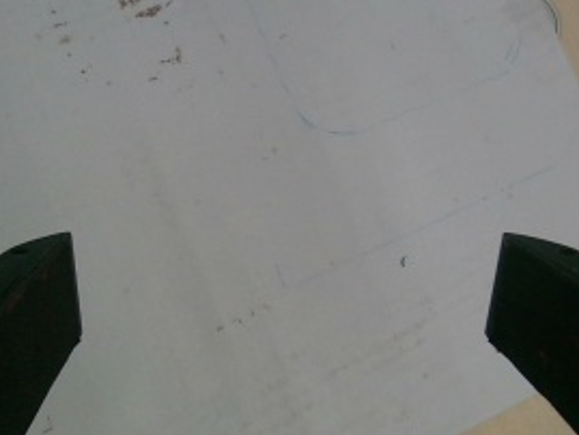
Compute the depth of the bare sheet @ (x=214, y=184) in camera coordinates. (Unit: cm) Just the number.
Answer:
27.9
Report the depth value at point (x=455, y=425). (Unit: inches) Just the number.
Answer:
11.6
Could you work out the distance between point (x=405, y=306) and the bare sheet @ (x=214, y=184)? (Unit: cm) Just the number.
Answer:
14.0
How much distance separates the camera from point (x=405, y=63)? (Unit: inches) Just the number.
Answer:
12.8
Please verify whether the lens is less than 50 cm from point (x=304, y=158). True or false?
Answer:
True
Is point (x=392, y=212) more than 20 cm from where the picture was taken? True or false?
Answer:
True
